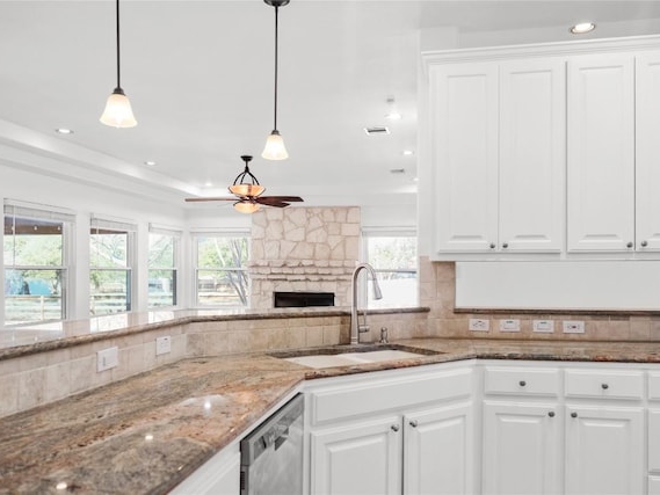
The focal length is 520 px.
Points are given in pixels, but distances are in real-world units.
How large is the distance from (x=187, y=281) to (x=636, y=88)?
25.7 ft

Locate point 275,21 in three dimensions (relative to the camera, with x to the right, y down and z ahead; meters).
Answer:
(-0.30, -1.26, 2.88)

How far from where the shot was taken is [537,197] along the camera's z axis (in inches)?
109

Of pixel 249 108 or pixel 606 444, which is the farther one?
pixel 249 108

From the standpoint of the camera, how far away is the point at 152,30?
308 cm

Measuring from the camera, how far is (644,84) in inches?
106

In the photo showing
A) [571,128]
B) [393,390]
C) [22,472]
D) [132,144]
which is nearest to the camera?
[22,472]

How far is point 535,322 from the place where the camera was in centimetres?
301

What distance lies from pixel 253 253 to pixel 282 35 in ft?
18.8

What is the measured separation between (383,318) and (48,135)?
4.26 metres

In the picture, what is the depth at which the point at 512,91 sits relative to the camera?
280cm

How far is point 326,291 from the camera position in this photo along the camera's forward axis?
8158mm

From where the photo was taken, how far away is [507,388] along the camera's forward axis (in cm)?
247

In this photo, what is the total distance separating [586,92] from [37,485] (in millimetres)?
2902

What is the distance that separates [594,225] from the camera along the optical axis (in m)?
2.72

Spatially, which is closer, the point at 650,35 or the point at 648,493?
the point at 648,493

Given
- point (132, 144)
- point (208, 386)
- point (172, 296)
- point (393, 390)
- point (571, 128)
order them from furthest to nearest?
1. point (172, 296)
2. point (132, 144)
3. point (571, 128)
4. point (393, 390)
5. point (208, 386)

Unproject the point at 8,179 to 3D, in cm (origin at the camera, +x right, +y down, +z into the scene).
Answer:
(-333, -71, 541)

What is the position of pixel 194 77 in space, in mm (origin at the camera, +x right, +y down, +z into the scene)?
(-987, -1241, 3779)

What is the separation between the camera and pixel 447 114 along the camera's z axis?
285cm

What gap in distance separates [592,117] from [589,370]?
1.32 metres

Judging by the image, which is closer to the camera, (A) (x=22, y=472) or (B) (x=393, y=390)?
(A) (x=22, y=472)

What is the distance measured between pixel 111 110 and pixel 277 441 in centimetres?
153
